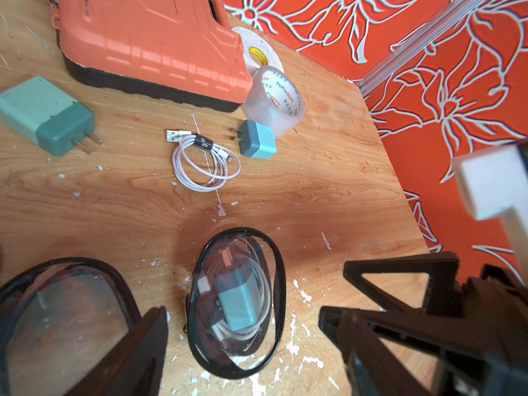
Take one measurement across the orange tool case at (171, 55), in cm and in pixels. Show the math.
Actual size ≈ 18.0 cm
Edges: (63, 55), (242, 55)
Size in the image = 242 - 63 = 179 px
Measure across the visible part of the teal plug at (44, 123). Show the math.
Actual size ≈ 4.3 cm
Edges: (32, 142), (65, 93)
Size in the image = sqrt((65 - 32)^2 + (142 - 93)^2) = 59 px
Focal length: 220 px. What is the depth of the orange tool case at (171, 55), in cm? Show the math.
Depth = focal length * actual size / size in the image = 220 * 18.0 / 179 = 22.1 cm
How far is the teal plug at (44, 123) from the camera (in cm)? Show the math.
Depth = focal length * actual size / size in the image = 220 * 4.3 / 59 = 16.0 cm
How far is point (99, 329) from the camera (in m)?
0.155
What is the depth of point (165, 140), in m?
0.243
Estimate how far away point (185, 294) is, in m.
0.195
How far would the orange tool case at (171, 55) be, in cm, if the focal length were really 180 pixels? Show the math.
Depth = focal length * actual size / size in the image = 180 * 18.0 / 179 = 18.1 cm
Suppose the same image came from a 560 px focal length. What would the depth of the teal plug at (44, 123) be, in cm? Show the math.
Depth = focal length * actual size / size in the image = 560 * 4.3 / 59 = 40.8 cm
